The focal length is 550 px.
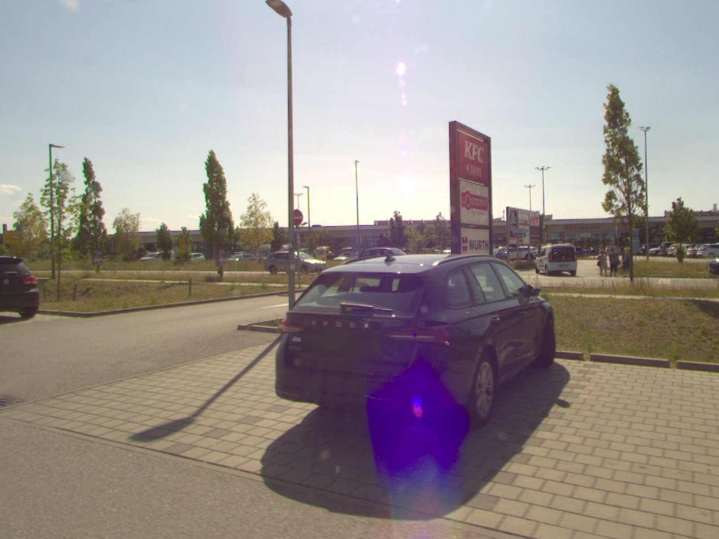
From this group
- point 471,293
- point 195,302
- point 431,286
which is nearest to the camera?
point 431,286

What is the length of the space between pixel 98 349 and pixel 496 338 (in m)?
6.80

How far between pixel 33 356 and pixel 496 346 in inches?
284

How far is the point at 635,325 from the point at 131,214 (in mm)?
62706

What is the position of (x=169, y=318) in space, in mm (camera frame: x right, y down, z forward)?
(-4256, 1058, 12895)

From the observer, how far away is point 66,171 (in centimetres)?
2328

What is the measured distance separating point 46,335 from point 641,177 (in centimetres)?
1757

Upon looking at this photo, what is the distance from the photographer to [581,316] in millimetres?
13241

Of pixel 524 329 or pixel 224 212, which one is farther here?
pixel 224 212

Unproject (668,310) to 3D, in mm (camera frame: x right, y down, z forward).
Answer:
(7797, 988, 13259)

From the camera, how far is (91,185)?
36717 mm

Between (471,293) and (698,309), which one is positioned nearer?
(471,293)

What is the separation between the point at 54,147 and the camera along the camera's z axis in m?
31.7

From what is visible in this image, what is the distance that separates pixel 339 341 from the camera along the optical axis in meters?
4.41

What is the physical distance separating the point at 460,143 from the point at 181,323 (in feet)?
25.1

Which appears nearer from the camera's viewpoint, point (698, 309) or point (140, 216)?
point (698, 309)

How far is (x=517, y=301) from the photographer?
5.86m

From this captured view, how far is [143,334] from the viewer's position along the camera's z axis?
10.6m

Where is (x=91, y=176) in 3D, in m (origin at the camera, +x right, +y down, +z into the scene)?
(-16.93, -5.69, 36.47)

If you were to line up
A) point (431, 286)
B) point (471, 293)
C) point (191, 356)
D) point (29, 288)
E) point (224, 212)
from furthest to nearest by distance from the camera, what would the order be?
1. point (224, 212)
2. point (29, 288)
3. point (191, 356)
4. point (471, 293)
5. point (431, 286)

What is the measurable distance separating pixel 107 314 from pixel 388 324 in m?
11.8

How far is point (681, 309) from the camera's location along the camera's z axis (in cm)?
1324

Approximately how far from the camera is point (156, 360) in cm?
805
